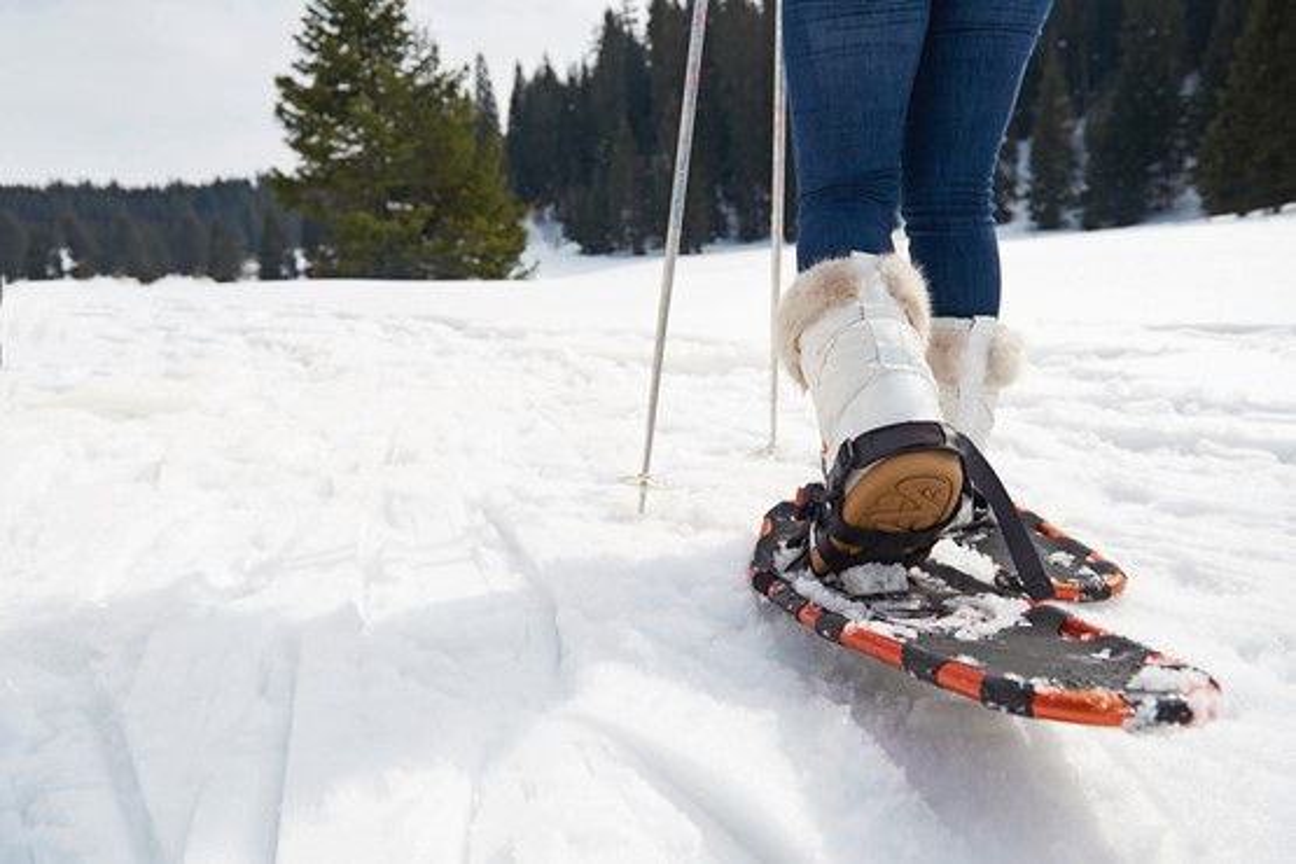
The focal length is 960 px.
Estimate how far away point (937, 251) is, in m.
1.155
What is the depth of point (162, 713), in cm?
83.7
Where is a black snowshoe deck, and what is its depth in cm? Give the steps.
Location: (986, 626)
Endpoints: (757, 552), (1215, 701)
Size in the image = sqrt((1215 - 757)**2 + (701 - 552)**2) = 482 px
True size ~ 41.9 cm
Depth = focal length * true size / size in the image = 960 * 41.9 / 482 = 83.5 cm
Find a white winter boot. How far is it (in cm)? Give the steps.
Location: (872, 405)
Endpoints: (848, 258), (895, 559)
Size in the image = sqrt((895 - 848)**2 + (559 - 258)**2) = 305 px
True size ~ 29.1 cm
Depth = focal length * true size / size in the image = 960 * 29.1 / 305 = 91.6 cm
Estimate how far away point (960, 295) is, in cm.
113.7
